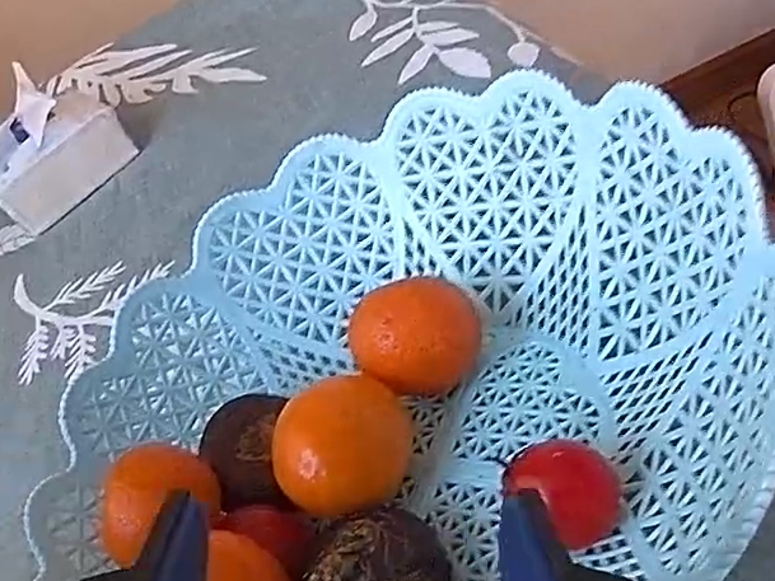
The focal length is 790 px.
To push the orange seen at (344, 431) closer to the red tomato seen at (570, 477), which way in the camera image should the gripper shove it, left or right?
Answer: right
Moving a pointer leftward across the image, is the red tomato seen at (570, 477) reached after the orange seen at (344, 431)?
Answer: no
